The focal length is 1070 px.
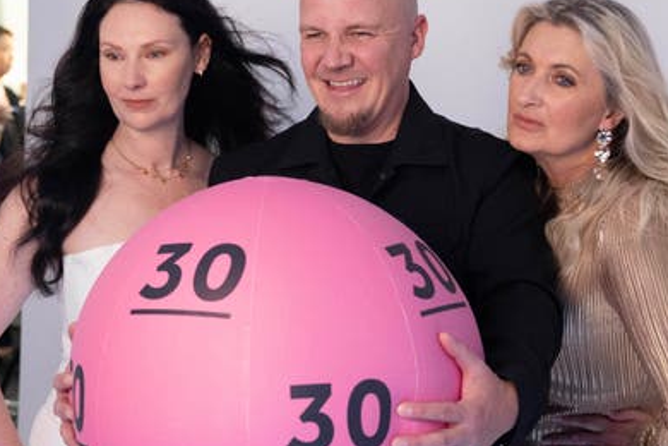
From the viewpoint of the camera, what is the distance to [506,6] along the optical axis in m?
2.70

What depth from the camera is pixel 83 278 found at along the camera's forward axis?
5.95 ft

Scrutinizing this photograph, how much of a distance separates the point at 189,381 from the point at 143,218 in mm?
745

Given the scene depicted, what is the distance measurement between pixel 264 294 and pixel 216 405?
13 centimetres

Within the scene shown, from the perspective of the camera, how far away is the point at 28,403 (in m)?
3.19

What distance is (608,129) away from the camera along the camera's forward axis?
1.80 metres

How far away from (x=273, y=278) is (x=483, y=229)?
515mm

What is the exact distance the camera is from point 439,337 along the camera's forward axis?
1248 mm

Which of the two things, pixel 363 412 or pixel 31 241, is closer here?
pixel 363 412

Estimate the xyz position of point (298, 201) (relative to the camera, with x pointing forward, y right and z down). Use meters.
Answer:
(1.29, -0.04, -0.03)

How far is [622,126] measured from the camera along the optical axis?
1816 millimetres

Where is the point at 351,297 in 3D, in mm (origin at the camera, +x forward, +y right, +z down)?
(1202, 20, 84)

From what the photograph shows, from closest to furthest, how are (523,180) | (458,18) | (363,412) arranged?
(363,412), (523,180), (458,18)

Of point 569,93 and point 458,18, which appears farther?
point 458,18

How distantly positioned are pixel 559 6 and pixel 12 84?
15.3 ft

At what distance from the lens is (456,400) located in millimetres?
1260

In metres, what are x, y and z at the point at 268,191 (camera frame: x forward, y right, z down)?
(1.31, -0.08, -0.04)

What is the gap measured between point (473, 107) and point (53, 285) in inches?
50.3

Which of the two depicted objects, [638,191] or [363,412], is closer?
[363,412]

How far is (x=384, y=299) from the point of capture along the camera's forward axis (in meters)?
1.22

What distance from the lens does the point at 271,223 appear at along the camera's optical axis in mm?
1246

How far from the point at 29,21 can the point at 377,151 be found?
5.48 ft

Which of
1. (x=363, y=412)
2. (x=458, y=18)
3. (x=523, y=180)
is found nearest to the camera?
(x=363, y=412)
